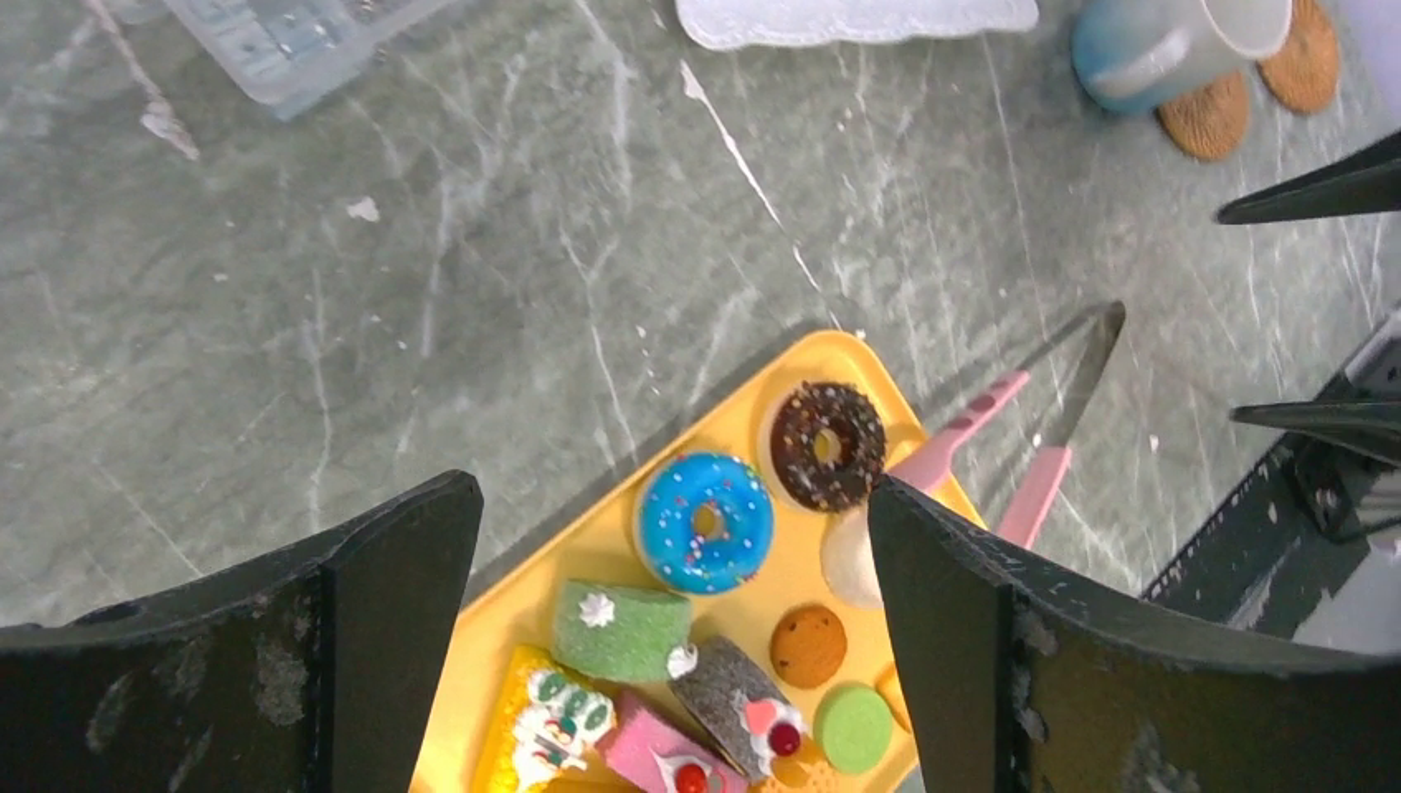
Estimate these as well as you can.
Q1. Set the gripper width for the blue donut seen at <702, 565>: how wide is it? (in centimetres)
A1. 6.6 cm.

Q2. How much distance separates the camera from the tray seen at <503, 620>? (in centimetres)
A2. 31.9 cm.

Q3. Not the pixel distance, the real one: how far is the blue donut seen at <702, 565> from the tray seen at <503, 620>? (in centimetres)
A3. 9.3 cm.

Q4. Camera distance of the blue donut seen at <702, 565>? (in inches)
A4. 12.7 in.

